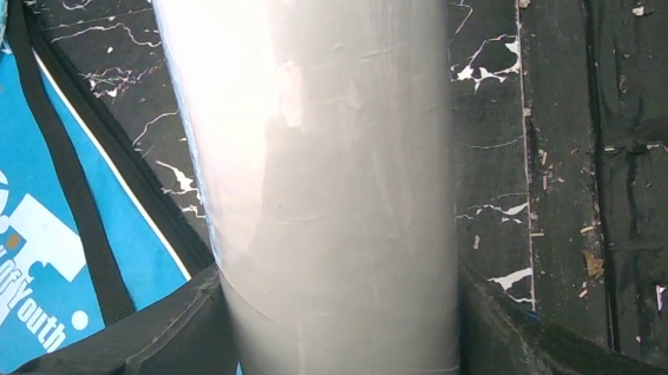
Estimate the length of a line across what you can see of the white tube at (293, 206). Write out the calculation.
Real size ~ 4.9 cm
Endpoints: (207, 211), (453, 198)
Size in the image = sqrt((453 - 207)**2 + (211 - 198)**2) = 246 px
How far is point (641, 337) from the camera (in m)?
0.240
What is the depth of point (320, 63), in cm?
8.5
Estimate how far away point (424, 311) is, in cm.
10.3
